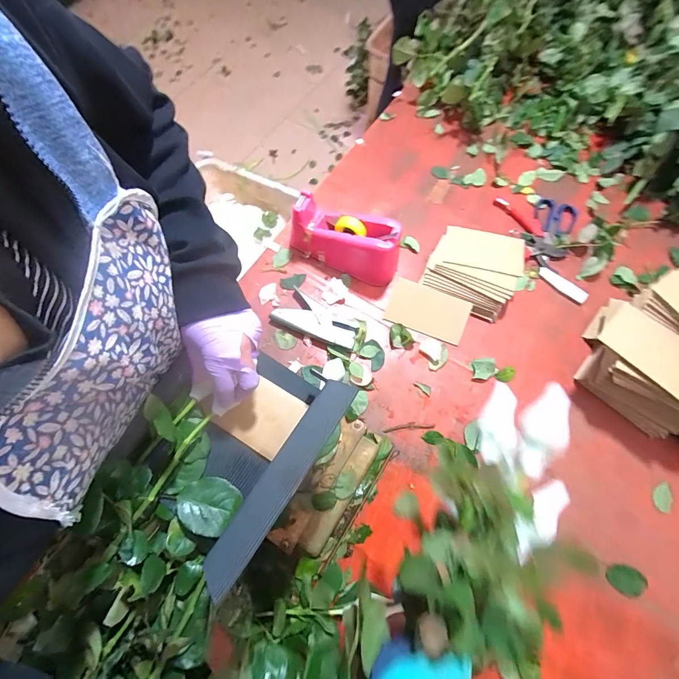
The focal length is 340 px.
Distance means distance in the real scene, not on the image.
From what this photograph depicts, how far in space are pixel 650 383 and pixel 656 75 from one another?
661mm

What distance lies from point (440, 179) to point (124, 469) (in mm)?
760

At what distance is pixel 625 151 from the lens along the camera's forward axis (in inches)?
28.32

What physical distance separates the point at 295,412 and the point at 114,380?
0.216 m

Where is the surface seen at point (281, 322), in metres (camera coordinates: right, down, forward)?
(-0.101, -0.030, 0.594)

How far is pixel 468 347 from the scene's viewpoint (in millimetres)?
594

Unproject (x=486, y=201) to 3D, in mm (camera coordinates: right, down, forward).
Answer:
(307, -290, 711)

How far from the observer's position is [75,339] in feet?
0.720

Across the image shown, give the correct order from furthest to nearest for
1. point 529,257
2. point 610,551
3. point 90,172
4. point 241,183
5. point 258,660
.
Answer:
1. point 241,183
2. point 529,257
3. point 610,551
4. point 258,660
5. point 90,172

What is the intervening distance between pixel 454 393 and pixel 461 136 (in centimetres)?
58.7

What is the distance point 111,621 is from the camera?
13.64 inches

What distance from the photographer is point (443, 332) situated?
0.596 m

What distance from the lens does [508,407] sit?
370 millimetres

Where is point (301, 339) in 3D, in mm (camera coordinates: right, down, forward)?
(-67, 0, 593)

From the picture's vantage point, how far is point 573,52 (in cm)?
76.4

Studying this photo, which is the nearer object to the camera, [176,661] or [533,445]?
[533,445]

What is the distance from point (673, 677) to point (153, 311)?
29.94 inches

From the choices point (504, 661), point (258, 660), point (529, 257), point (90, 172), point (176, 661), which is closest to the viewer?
point (90, 172)

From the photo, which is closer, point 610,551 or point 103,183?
point 103,183

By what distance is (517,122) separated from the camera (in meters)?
0.797

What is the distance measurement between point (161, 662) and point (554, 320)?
0.731m

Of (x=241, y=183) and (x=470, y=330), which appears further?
(x=241, y=183)

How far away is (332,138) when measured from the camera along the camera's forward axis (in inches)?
69.77
